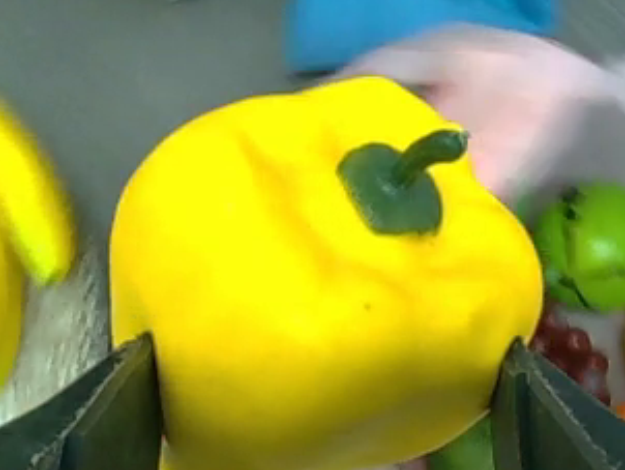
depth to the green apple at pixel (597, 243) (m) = 0.451
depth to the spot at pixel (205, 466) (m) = 0.142
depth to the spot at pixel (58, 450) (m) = 0.092
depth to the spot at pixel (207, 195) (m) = 0.130
